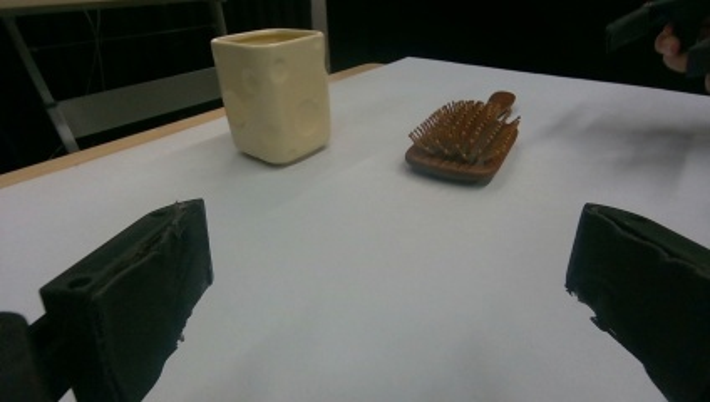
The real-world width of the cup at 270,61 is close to 3.8 inches.
